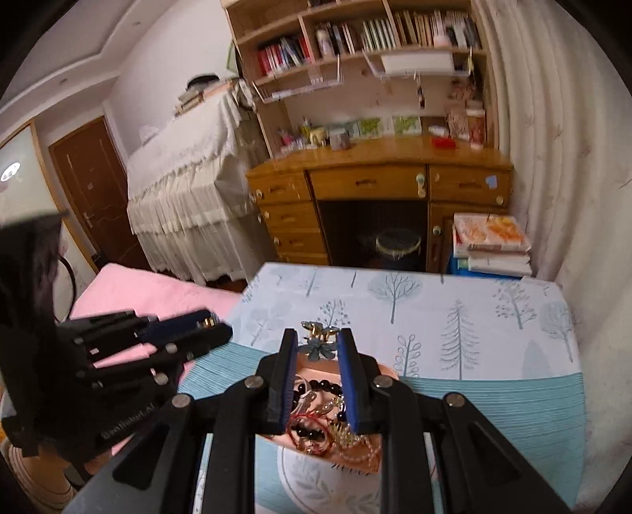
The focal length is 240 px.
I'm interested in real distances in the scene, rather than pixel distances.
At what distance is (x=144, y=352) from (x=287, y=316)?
1.844 feet

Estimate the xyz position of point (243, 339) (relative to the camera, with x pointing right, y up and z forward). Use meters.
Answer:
(-0.132, -0.121, 0.412)

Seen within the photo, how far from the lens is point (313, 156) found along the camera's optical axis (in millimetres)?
1031

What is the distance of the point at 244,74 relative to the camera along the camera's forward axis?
2.965 feet

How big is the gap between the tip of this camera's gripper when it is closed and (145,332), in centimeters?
11.7

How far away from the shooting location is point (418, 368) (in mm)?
295

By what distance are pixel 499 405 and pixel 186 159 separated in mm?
1651

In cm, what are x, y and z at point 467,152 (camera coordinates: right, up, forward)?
(59.5, 47.3, 73.6)

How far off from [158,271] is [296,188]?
1.832 m

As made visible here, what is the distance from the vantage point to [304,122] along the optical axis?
127.9 centimetres

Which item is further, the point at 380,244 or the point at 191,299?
the point at 380,244

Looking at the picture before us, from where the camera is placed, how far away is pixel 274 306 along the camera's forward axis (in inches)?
18.05

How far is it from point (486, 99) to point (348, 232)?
1067 mm

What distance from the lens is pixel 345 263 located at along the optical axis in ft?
4.520

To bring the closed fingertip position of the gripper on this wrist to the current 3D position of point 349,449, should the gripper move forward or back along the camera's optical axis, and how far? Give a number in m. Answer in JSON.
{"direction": "forward", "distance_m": 0.097}

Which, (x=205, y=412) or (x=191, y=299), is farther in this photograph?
(x=191, y=299)

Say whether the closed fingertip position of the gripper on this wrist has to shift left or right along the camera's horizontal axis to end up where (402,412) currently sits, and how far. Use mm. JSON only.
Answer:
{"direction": "right", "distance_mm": 25}

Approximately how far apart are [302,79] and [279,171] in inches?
26.50

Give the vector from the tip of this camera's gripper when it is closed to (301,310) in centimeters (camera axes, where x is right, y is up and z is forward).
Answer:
(-2.9, -3.3, 30.5)

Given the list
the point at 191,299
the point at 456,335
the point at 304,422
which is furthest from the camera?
the point at 191,299

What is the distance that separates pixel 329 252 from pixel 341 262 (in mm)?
131

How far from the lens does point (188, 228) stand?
4.527 feet

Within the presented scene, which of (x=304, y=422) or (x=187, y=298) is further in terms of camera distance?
(x=187, y=298)

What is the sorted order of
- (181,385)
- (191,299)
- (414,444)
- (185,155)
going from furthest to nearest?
(185,155)
(191,299)
(181,385)
(414,444)

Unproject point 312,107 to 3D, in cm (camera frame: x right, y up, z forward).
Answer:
(-2.7, 98.9, 120.7)

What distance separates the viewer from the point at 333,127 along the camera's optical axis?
125.3 centimetres

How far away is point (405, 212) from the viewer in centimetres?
119.1
